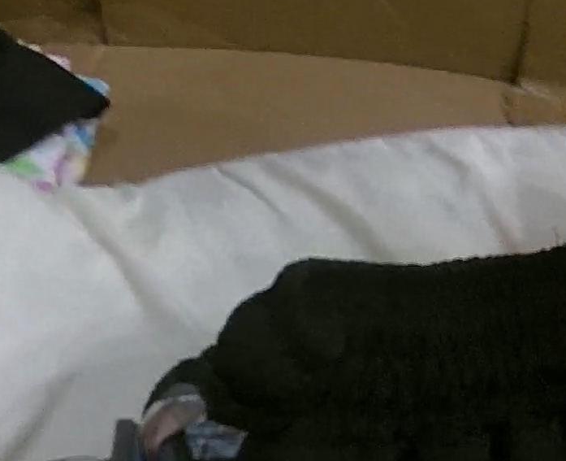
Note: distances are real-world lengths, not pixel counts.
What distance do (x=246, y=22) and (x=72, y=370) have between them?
27.2cm

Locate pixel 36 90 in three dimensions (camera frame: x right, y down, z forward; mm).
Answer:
(-146, -87, 338)

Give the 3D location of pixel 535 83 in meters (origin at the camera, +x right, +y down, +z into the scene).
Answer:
(0.183, -0.104, 0.395)

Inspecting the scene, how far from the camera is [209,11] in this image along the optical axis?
1.322 feet

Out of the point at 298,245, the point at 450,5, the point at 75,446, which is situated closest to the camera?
the point at 75,446

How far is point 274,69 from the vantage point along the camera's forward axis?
0.394 metres

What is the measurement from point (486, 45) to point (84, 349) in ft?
1.057

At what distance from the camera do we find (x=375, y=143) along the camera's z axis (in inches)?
13.29

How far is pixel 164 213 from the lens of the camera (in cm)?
30.0

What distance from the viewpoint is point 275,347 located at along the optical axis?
0.550 feet

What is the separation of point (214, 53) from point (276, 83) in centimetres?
5.6

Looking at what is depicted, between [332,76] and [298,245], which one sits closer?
[298,245]

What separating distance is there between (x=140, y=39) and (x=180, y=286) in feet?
0.779

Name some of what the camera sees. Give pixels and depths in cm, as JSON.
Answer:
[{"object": "white bedsheet", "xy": [67, 273], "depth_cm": 26.8}]

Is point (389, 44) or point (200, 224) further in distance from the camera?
point (389, 44)

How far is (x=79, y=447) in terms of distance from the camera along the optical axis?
0.220m

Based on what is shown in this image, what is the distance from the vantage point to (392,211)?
298 millimetres

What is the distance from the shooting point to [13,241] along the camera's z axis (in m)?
0.263
